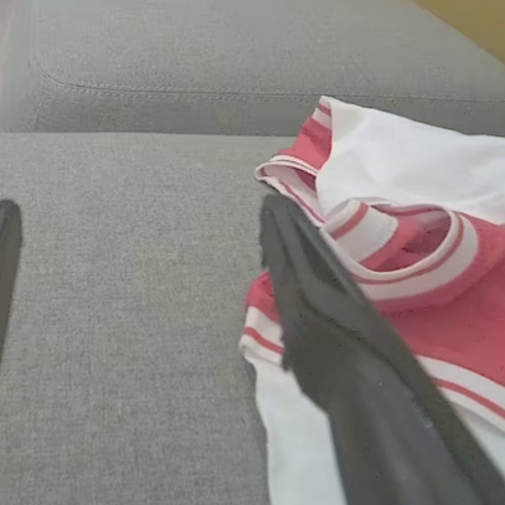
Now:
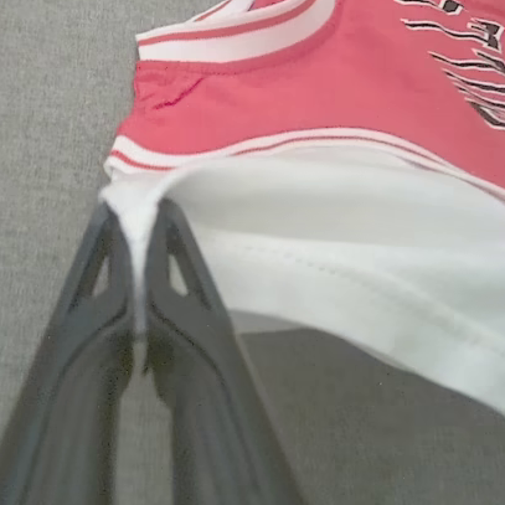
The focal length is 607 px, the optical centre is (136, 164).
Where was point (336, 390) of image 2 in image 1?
out of view
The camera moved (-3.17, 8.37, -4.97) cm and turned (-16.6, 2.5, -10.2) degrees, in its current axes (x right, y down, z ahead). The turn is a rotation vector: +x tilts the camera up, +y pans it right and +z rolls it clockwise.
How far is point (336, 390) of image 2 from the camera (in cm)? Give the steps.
Same point in image 1: out of view, so can't triangulate
Depth ≈ 19.1 cm
